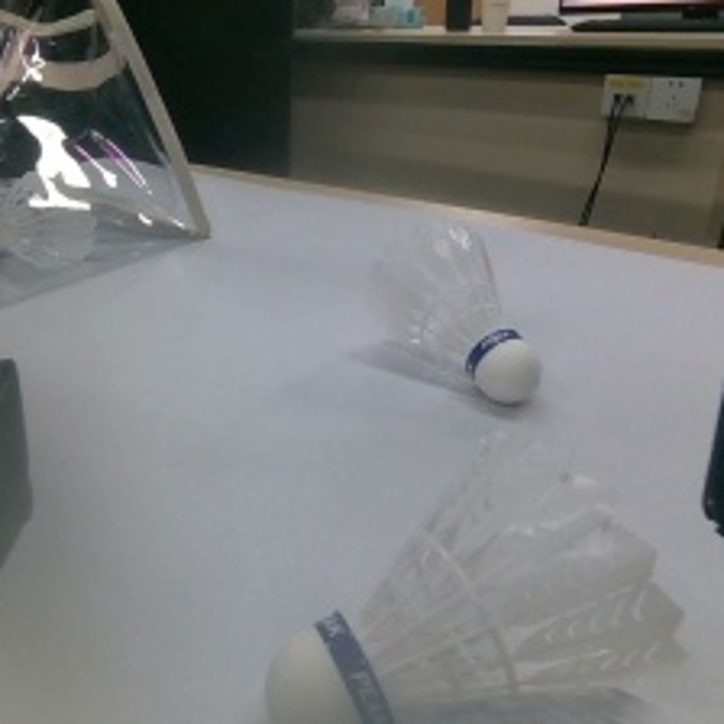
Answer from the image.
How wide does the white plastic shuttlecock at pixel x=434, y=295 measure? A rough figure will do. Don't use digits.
five centimetres
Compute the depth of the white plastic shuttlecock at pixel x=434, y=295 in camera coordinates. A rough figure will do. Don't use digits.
twenty-nine centimetres
